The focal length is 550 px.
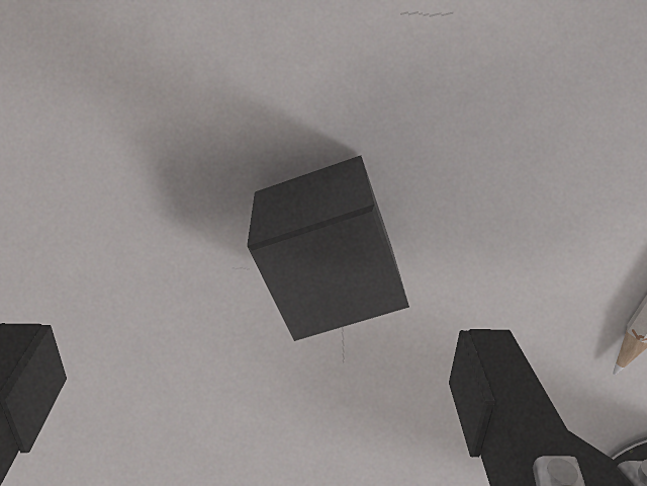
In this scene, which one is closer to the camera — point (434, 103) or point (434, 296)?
point (434, 103)

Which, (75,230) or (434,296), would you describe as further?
(434,296)

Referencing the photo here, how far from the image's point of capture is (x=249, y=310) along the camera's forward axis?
193mm

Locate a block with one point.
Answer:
[325, 250]

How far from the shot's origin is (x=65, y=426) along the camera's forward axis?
0.721 ft

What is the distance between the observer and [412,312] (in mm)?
197

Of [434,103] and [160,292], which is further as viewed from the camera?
[160,292]

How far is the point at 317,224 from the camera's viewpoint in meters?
0.138

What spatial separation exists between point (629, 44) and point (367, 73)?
7.2cm

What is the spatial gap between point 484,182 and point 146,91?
10.5 centimetres

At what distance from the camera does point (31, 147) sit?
0.159m

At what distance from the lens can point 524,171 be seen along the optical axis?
170mm

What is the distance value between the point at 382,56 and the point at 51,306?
13.9cm

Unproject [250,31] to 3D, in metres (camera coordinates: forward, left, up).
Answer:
(0.146, 0.020, 0.056)

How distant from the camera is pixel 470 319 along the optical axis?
7.87 inches

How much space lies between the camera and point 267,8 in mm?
143

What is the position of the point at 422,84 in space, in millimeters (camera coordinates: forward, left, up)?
(155, -28, 45)

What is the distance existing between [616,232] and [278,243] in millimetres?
117
